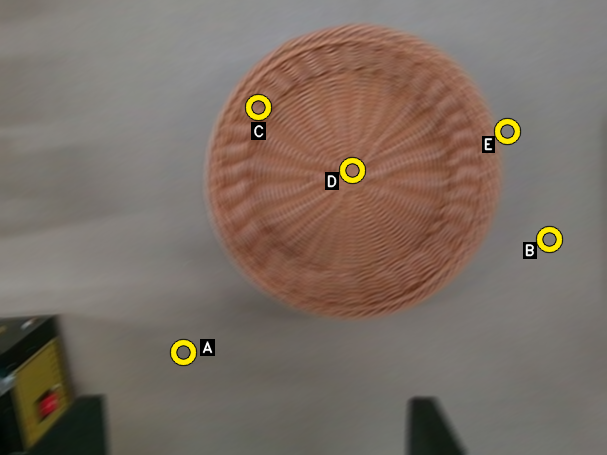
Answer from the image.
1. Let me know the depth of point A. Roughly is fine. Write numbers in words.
six hundred twenty-four millimetres
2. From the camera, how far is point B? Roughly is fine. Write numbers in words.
five hundred eighty-five millimetres
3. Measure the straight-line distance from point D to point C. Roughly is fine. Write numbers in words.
one hundred twenty-one millimetres
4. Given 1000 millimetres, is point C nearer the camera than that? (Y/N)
Y
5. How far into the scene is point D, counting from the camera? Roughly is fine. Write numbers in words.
five hundred sixty-three millimetres
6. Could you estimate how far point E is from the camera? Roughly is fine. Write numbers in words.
five hundred sixty-two millimetres
